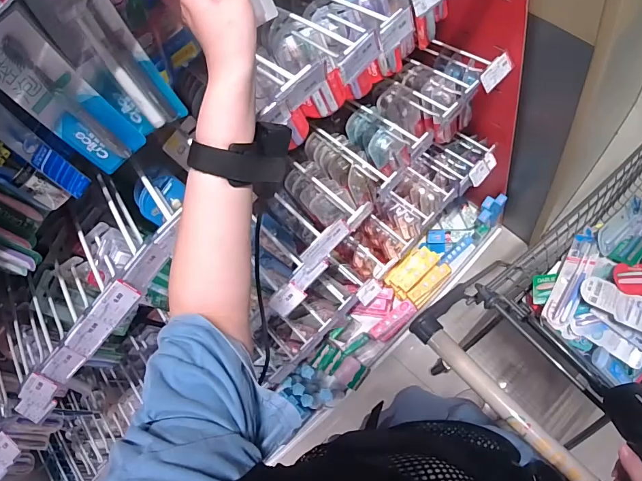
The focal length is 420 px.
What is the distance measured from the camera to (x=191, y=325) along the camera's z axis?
0.32m

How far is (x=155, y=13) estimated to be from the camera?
33.9cm

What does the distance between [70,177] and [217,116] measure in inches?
7.93

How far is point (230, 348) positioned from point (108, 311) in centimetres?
21.4

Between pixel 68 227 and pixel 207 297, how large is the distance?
34.7cm

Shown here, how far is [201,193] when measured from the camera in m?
0.34

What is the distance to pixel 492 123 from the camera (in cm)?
94.8

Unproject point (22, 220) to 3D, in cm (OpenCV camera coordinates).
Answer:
(-35.6, -0.9, 40.1)

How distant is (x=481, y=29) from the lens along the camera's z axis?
706mm

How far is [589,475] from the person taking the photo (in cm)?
37.3

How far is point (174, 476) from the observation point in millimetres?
187

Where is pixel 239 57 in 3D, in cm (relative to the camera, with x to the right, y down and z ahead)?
(-6.9, -14.3, 30.8)

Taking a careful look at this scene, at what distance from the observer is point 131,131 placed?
39.4 centimetres

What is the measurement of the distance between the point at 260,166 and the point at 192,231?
0.265 feet

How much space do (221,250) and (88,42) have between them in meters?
0.23

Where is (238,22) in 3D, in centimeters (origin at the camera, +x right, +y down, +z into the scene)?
(-7.2, -17.0, 29.7)

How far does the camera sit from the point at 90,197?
558 millimetres
